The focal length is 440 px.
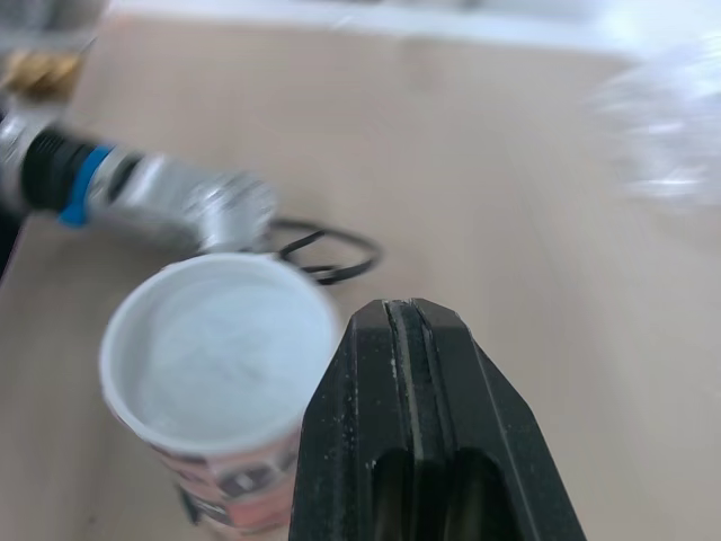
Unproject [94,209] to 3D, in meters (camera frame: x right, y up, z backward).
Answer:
(-0.164, 0.040, -0.271)

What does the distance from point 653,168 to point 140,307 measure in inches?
19.69

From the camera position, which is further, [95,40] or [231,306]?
[95,40]

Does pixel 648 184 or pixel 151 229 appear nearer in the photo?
pixel 151 229

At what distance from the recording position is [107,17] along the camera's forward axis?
1.761 feet

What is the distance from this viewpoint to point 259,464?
133 millimetres

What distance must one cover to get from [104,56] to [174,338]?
0.483 meters

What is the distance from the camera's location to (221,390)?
0.426ft

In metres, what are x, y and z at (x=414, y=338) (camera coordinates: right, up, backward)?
(0.009, -0.011, -0.073)

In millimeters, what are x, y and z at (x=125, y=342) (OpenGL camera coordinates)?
(-69, -20, -130)

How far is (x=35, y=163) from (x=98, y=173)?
0.035 m

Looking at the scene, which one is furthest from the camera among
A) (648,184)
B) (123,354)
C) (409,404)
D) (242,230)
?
(648,184)

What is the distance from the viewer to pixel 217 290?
14.1 centimetres

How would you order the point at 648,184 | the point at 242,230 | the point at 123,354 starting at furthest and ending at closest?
1. the point at 648,184
2. the point at 242,230
3. the point at 123,354

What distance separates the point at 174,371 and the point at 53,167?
0.208 meters

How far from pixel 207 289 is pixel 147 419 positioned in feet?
0.136

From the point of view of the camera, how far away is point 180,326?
13.7 centimetres

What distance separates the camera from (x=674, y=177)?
43.5cm

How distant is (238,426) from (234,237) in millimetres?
156

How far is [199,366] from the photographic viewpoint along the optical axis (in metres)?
0.133

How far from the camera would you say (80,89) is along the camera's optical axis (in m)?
0.437

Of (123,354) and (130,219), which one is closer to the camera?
(123,354)

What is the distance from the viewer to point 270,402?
0.129 meters
